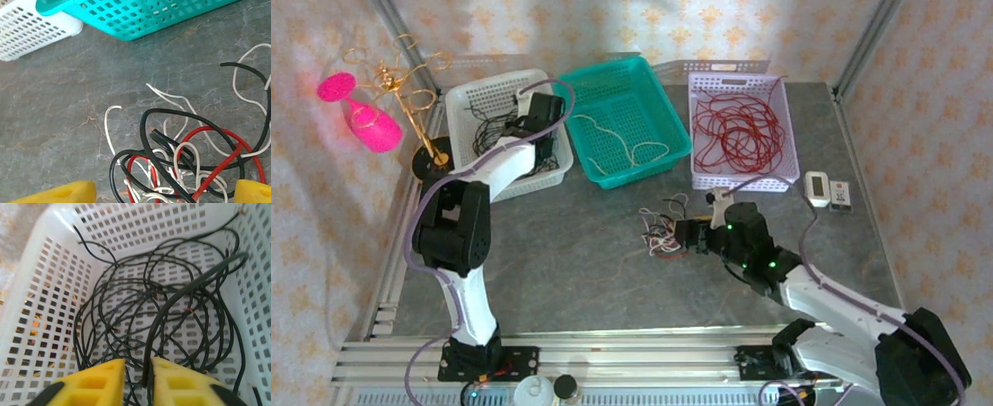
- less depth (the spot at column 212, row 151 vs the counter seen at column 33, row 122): The spot at column 212, row 151.
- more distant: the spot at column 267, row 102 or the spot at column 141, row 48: The spot at column 141, row 48.
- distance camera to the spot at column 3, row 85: 0.491 m.
